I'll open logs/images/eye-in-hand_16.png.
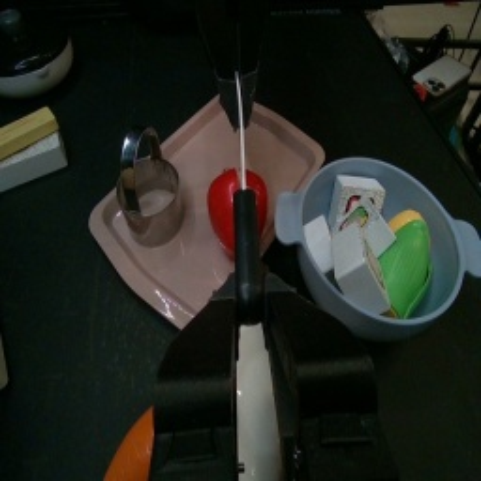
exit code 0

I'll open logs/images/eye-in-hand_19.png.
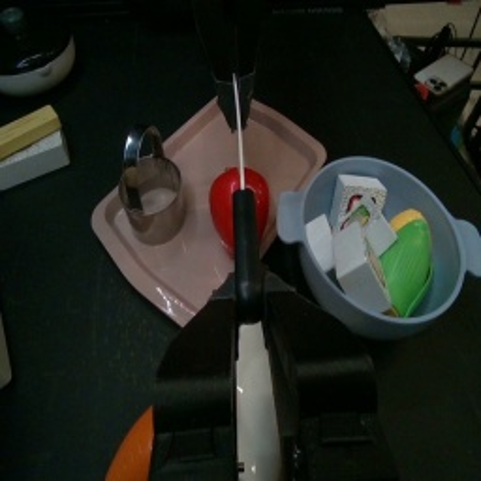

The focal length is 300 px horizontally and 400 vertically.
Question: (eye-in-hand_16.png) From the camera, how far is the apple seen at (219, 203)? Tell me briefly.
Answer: Approximately 24.1 cm.

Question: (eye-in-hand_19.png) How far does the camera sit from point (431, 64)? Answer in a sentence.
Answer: It's about 80.8 cm away.

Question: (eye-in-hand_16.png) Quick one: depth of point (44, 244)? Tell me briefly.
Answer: Maybe 27.6 cm.

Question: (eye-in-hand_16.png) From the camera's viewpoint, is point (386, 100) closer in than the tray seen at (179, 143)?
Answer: no

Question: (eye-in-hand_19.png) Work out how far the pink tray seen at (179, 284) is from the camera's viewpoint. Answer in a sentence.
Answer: It's about 26.0 cm away.

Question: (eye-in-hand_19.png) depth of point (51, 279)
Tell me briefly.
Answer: About 26.0 cm.

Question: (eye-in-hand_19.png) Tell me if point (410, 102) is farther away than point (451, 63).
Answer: no

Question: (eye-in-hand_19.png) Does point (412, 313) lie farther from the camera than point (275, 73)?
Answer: no

